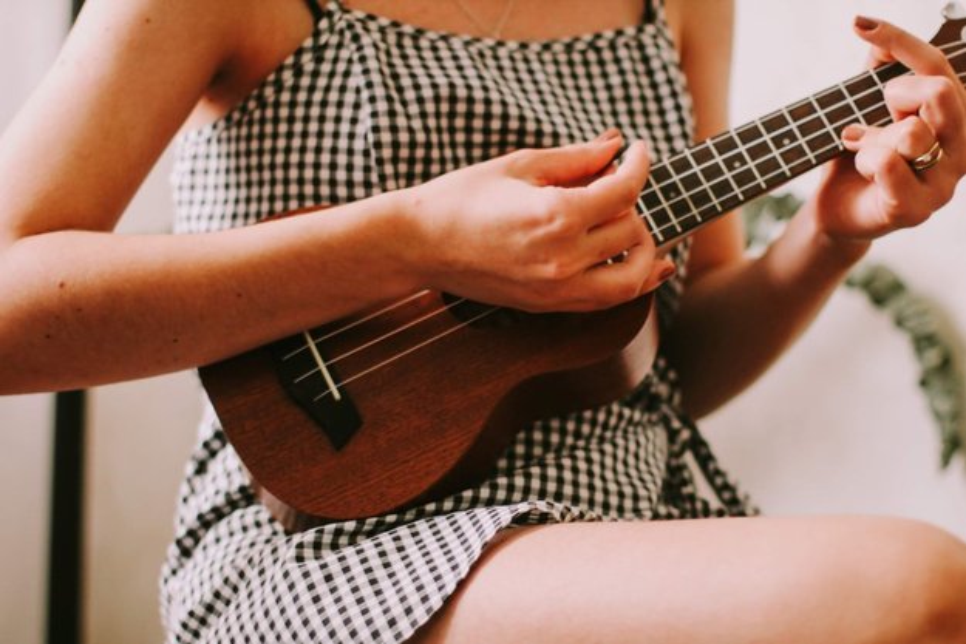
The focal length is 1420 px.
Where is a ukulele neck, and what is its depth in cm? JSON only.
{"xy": [758, 156], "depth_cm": 81.3}
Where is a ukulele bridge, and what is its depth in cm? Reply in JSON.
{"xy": [316, 388], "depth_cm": 75.5}
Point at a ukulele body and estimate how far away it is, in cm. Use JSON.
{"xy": [422, 403], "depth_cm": 75.7}
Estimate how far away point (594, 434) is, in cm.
81.2
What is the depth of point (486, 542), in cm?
66.3
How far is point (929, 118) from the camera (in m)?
0.787
